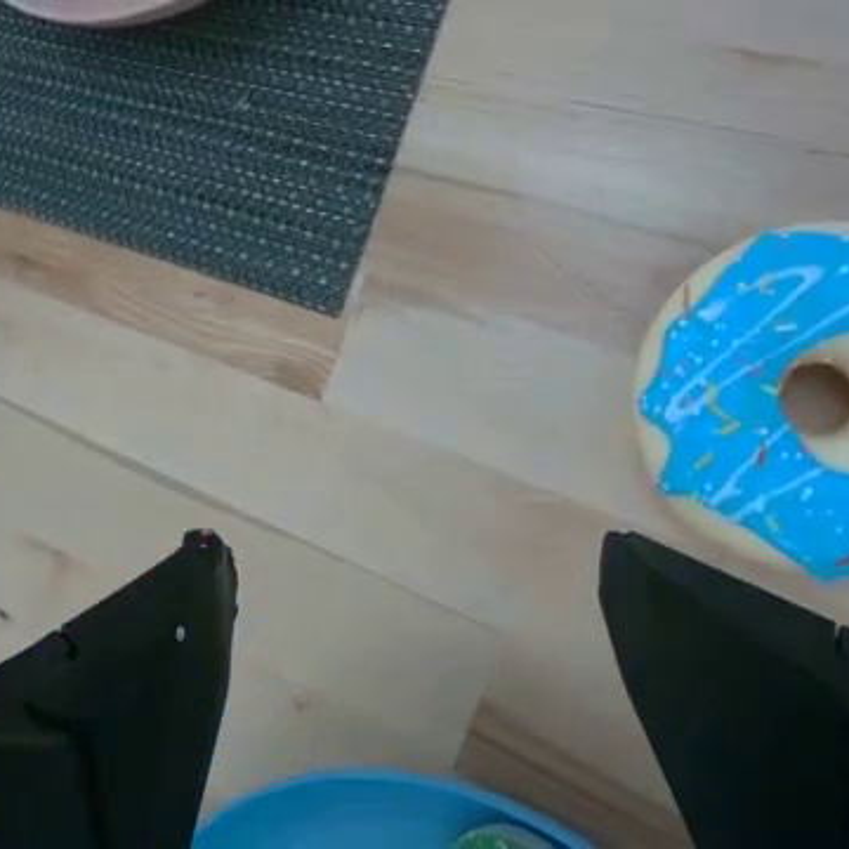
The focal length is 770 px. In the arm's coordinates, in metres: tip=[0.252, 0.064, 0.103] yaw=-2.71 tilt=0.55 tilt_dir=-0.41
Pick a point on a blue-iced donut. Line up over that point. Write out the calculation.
Blue-iced donut: pixel (845, 295)
Where the gripper would land: (541, 510)
Gap right in the image: about 0.071 m
Gap up in the image: about 0.052 m
Image right, in the arm's axes = (cos(yaw), sin(yaw)) = (cos(-2.71), sin(-2.71)) = (-0.908, -0.418)
Image up, in the arm's axes = (-sin(yaw), cos(yaw)) = (0.418, -0.908)
Move = gap right * image right + gap up * image up = 0.071 * (-0.908, -0.418) + 0.052 * (0.418, -0.908) = (-0.043, -0.077) m
New position = tip + move = (0.252, 0.064) + (-0.043, -0.077) = (0.209, -0.013) m
Distance to move = sqrt((-0.043)^2 + (-0.077)^2) = 0.088 m
Already lined up (within 0.02 m)? 0.088 >= 0.02, so no
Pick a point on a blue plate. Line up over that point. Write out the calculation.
Blue plate: pixel (383, 810)
Where the gripper would land: (541, 510)
Gap right in the image: about -0.043 m
Gap up in the image: about -0.086 m
Image right, in the arm's axes = (cos(yaw), sin(yaw)) = (cos(-2.71), sin(-2.71)) = (-0.908, -0.418)
Image up, in the arm's axes = (-sin(yaw), cos(yaw)) = (0.418, -0.908)
Move = gap right * image right + gap up * image up = -0.043 * (-0.908, -0.418) + (-0.086) * (0.418, -0.908) = (0.003, 0.096) m
New position = tip + move = (0.252, 0.064) + (0.003, 0.096) = (0.255, 0.160) m
Distance to move = sqrt(0.003^2 + 0.096^2) = 0.096 m
Already lined up (within 0.02 m)? 0.096 >= 0.02, so no
